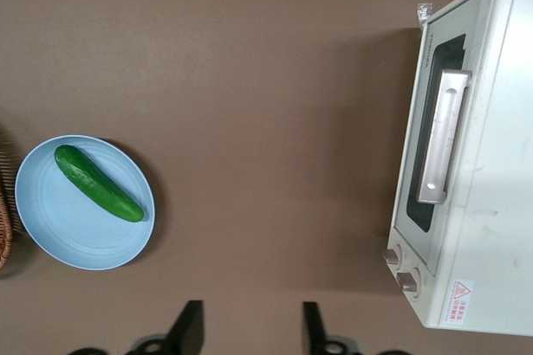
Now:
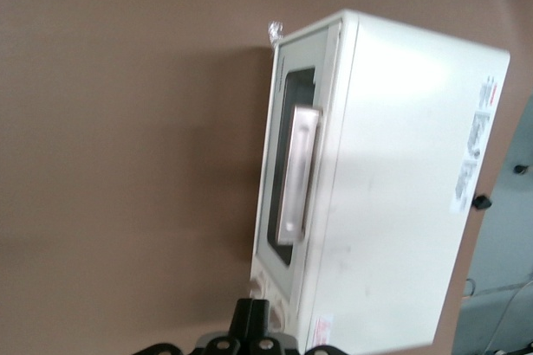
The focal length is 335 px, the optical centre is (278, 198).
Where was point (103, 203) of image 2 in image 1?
[266, 172]
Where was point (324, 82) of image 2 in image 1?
[475, 45]
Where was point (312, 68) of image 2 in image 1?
[462, 35]
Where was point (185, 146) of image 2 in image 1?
[334, 124]
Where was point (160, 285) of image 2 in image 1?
[305, 247]
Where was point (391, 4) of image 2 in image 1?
out of view
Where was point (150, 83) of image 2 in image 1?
[308, 70]
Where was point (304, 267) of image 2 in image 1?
[444, 229]
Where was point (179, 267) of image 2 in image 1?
[322, 233]
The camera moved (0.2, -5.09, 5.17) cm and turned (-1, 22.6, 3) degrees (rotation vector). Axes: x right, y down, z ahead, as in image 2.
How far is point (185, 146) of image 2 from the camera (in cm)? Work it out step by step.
Match in image 1: (334, 124)
Lens distortion: small
Corrected for the turn = (334, 124) rotated by (1, -22.6, -3) degrees = (196, 117)
Parallax in y = 117 - 146 = -29 px
Pixels from centre = 117 - 198 = -81 px
Depth = (focal length * move down - pixels from centre * move ahead) / parallax = (335 * (-5.09) - (-81) * 5.17) / (-29) = (-1705.15 - (-418.77)) / (-29) = -1286.38 / (-29) = 44.4 cm
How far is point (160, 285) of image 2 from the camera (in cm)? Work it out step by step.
Match in image 1: (305, 247)
Lens distortion: small
Corrected for the turn = (305, 247) rotated by (1, -22.6, -3) degrees = (172, 245)
Parallax in y = 245 - 285 = -40 px
Pixels from centre = 245 - 198 = 47 px
Depth = (focal length * move down - pixels from centre * move ahead) / parallax = (335 * (-5.09) - 47 * 5.17) / (-40) = (-1705.15 - 242.99) / (-40) = -1948.14 / (-40) = 48.7 cm
